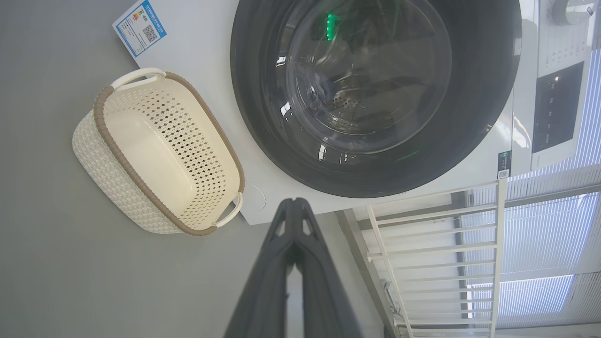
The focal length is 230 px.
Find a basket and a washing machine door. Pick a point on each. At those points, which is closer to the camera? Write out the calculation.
Basket: pixel (155, 154), depth ≈ 47.9 cm
Washing machine door: pixel (484, 93), depth ≈ 34.7 cm
Compare the depths: 34.7 < 47.9
Closer to the camera: washing machine door
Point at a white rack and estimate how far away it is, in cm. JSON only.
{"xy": [438, 267], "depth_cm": 156.7}
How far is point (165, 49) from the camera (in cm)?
42.7
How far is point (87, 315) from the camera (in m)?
0.31
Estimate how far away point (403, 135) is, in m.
0.43
